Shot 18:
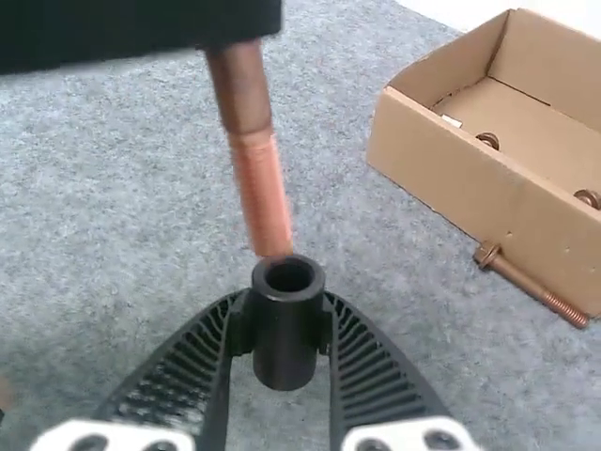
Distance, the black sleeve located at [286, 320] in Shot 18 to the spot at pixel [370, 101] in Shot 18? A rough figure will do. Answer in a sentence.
It's about 0.30 m.

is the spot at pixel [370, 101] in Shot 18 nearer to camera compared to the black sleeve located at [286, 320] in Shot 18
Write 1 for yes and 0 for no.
0

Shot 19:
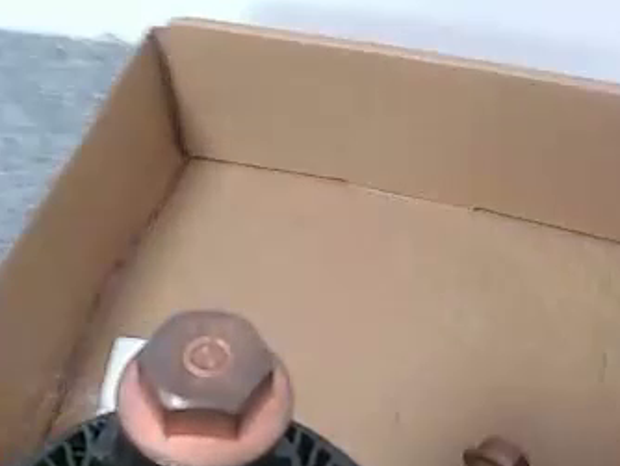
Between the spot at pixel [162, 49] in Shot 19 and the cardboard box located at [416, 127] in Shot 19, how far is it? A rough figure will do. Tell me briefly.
Straight line: 0.09 m.

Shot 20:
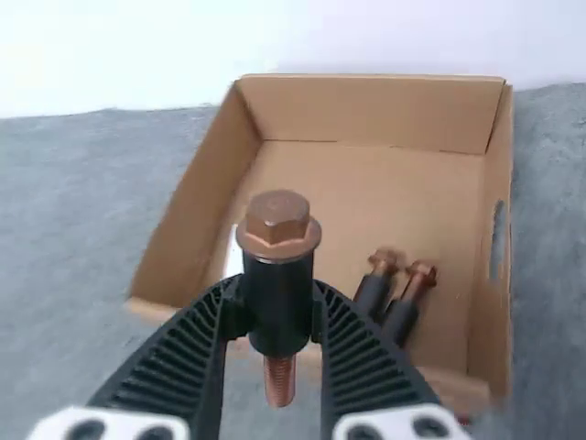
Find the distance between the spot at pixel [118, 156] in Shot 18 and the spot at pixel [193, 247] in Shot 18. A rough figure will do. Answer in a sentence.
My estimate is 0.10 m.

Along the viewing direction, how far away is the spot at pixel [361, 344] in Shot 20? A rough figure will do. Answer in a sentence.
That's 0.10 m.

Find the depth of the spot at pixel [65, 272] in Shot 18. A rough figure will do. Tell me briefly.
0.26 m, roughly.

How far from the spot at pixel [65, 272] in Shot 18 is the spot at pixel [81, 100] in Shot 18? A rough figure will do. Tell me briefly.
Estimated: 0.17 m.

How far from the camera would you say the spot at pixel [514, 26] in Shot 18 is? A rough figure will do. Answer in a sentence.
It's 0.38 m away.

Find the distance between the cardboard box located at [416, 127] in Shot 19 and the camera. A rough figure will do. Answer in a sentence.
The camera is 0.30 m from the cardboard box located at [416, 127] in Shot 19.

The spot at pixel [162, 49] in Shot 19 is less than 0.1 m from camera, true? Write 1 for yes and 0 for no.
0

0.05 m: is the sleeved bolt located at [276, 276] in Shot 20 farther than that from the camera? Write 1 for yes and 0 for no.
1

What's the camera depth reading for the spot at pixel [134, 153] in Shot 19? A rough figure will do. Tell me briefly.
Looks like 0.30 m.

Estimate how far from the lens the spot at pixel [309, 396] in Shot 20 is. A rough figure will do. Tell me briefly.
0.25 m, roughly.

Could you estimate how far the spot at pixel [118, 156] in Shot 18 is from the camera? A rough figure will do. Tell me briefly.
Looks like 0.32 m.

